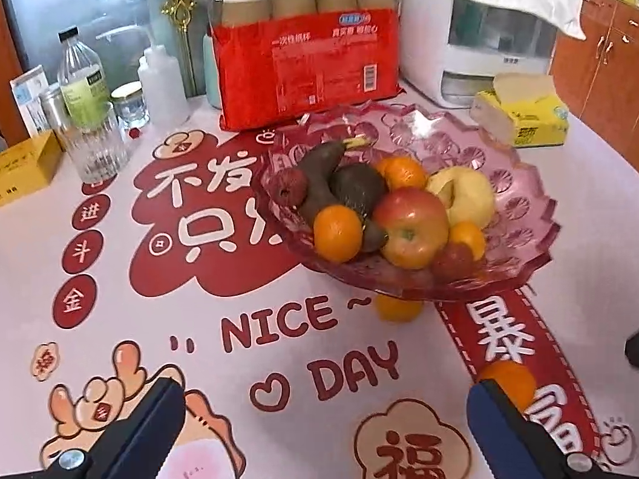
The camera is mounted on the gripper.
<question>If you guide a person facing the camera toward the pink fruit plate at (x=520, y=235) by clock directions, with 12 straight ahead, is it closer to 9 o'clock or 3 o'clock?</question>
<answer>9 o'clock</answer>
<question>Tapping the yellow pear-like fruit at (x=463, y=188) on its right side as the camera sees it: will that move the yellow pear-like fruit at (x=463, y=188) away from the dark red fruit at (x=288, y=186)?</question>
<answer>no</answer>
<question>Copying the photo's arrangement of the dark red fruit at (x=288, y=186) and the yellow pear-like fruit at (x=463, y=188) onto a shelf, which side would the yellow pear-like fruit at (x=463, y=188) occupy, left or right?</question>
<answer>right</answer>
